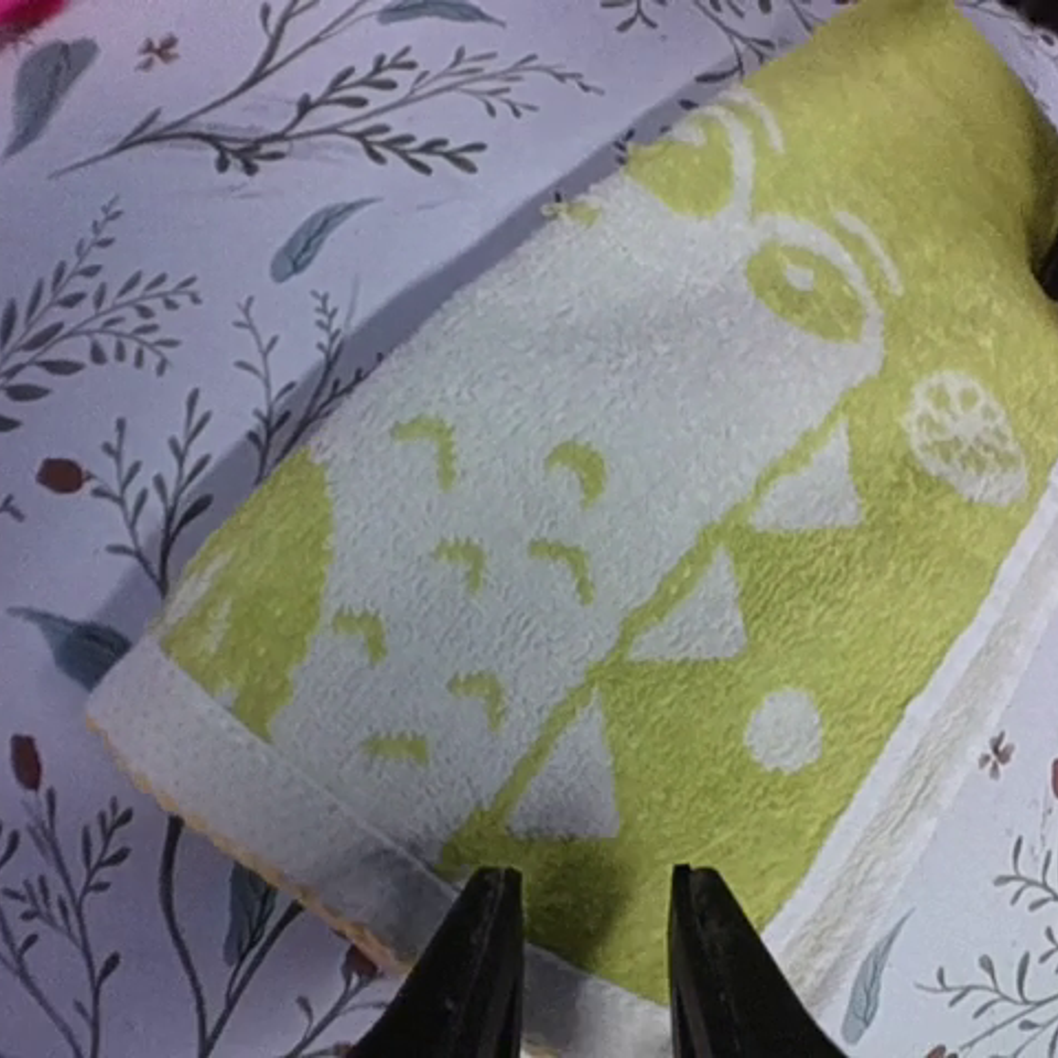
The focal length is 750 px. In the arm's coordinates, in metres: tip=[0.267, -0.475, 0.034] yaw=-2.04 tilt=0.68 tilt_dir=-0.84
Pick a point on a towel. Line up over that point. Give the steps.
Towel: at (673, 563)
Where the gripper would land: (561, 859)
Offset right in the picture ≈ 0.019 m
Offset up in the picture ≈ 0.050 m
Picture right, in the arm's axes = (cos(yaw), sin(yaw)) = (cos(-2.04), sin(-2.04)) = (-0.452, -0.892)
Picture up, in the arm's axes = (-sin(yaw), cos(yaw)) = (0.892, -0.452)
Move = offset right × picture right + offset up × picture up = 0.019 × (-0.452, -0.892) + 0.050 × (0.892, -0.452) = (0.036, -0.040) m
Target = tip + move = (0.267, -0.475) + (0.036, -0.040) = (0.303, -0.515) m
Length of the move = √(0.036² + (-0.040)²) = 0.054 m
Lined up to begin with (within 0.02 m)? 0.054 ≥ 0.02, so no
